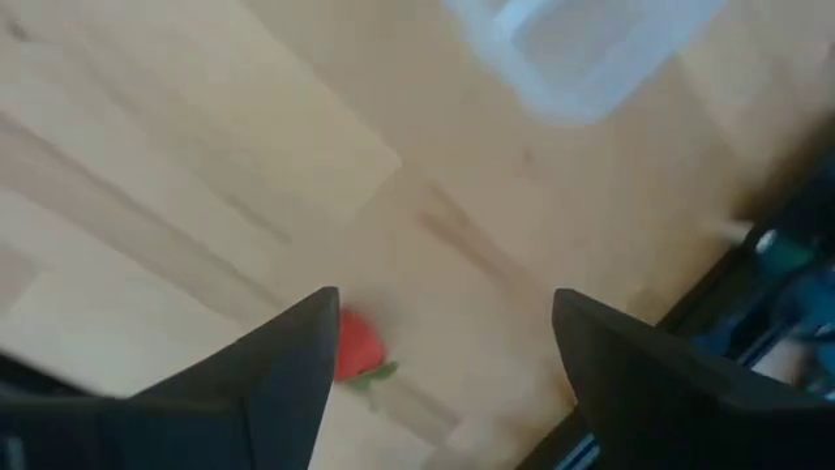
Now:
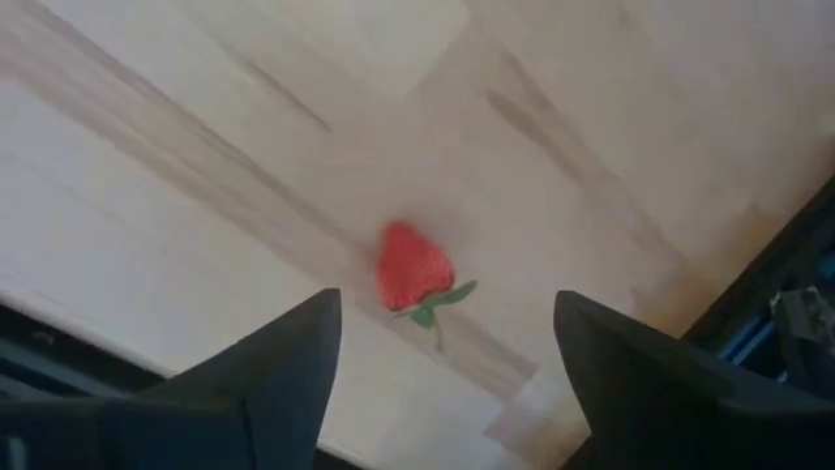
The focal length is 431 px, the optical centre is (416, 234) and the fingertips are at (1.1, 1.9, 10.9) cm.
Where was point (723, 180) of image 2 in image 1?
[619, 271]
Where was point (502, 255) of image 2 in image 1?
[430, 336]
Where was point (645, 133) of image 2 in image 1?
[552, 239]
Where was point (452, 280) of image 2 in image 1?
[386, 357]
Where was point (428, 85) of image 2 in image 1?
[369, 209]
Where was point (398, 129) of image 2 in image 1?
[346, 242]
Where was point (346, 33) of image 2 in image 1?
[304, 174]
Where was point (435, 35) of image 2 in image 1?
[375, 174]
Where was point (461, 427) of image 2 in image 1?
[399, 464]
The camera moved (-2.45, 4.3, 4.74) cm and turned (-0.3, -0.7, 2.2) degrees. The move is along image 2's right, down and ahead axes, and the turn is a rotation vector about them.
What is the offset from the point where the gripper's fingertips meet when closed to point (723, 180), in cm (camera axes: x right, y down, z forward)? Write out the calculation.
Same point in image 1: (619, 271)
Lens distortion: small
With the camera's turn undone = (619, 271) rotated by (0.3, 0.7, -2.2) degrees = (627, 261)
Disparity in x = 627 - 723 = -96 px
Pixels from centre = 627 - 416 = 211 px
Depth = (focal length * move right - pixels from centre * move ahead) / disparity = (431 * (-2.45) - 211 * 4.74) / (-96) = (-1055.95 - 1000.14) / (-96) = -2056.09 / (-96) = 21.4 cm
Right of the camera: about 15.4 cm
Down from the camera: about -2.7 cm
Offset = (right, down, depth) - fingertips = (15.4, -2.7, 21.4) - (1.1, 1.9, 10.9) = (14.3, -4.6, 10.5) cm
Between the fingers? no
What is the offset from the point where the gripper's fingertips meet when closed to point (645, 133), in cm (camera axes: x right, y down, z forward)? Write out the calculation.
Same point in image 1: (552, 239)
Lens distortion: small
With the camera's turn undone = (552, 239) rotated by (0.3, 0.7, -2.2) degrees = (558, 231)
Disparity in y = 231 - 133 = 98 px
Pixels from centre = 231 - 234 = -3 px
Depth = (focal length * move down - pixels from centre * move ahead) / disparity = (431 * 4.3 - (-3) * 4.74) / 98 = (1853.3 - (-14.22)) / 98 = 1867.52 / 98 = 19.1 cm
Right of the camera = (x - centre x) * depth / focal length = (645 - 416) * 19.1 / 431 = 10.1 cm
Down from the camera = (y - centre y) * depth / focal length = (133 - 234) * 19.1 / 431 = -4.5 cm
Offset = (right, down, depth) - fingertips = (10.1, -4.5, 19.1) - (1.1, 1.9, 10.9) = (9.0, -6.4, 8.2) cm
Between the fingers? no
